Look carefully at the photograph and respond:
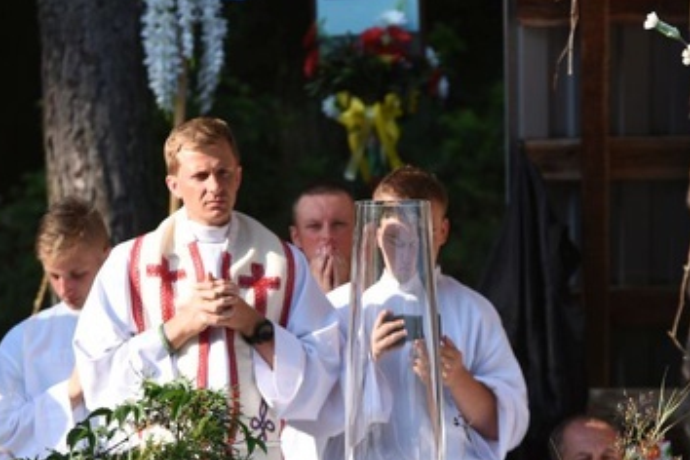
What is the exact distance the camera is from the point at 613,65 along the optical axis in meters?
18.2

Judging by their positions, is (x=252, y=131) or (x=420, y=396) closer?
(x=420, y=396)

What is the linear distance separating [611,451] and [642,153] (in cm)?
470

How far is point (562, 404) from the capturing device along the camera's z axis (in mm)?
16849

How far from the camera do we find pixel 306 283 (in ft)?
41.4

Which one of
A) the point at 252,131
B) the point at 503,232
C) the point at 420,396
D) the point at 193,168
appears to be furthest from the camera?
the point at 252,131

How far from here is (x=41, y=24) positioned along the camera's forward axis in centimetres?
2424

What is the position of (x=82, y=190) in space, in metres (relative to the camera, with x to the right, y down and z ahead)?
(-1.39, -0.21, 23.21)

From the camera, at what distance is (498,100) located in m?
31.5

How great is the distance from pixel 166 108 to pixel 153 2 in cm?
47

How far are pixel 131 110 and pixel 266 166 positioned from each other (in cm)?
766

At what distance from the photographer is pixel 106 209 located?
23.0 meters

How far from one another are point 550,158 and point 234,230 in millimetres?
5902

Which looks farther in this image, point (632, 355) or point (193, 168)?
point (632, 355)

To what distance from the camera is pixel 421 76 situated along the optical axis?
727 inches

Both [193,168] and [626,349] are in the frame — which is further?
[626,349]

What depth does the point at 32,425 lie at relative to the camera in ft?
46.6

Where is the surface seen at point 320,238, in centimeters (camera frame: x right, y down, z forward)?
(-8, 3, 1442)

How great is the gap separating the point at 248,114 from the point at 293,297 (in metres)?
18.1

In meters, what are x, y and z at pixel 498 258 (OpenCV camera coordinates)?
(0.61, 0.11, 17.34)

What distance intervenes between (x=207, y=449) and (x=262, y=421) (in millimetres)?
1791

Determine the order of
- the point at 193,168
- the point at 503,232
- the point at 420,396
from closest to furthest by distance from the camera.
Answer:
the point at 420,396, the point at 193,168, the point at 503,232

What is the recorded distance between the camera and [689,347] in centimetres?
1618
